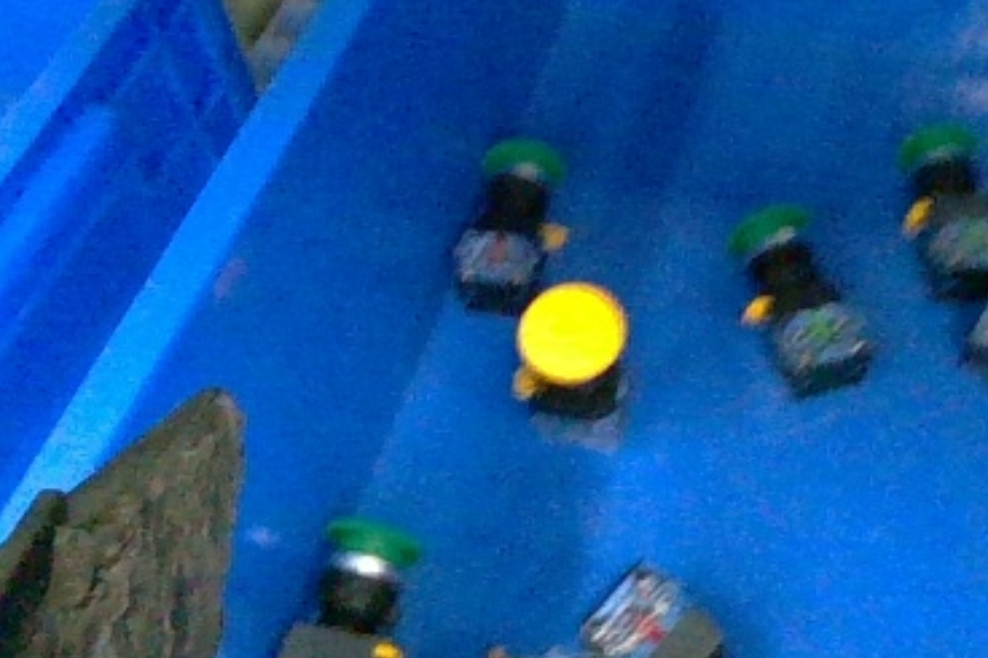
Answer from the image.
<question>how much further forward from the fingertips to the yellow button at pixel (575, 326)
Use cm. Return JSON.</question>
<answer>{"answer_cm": 24.5}</answer>
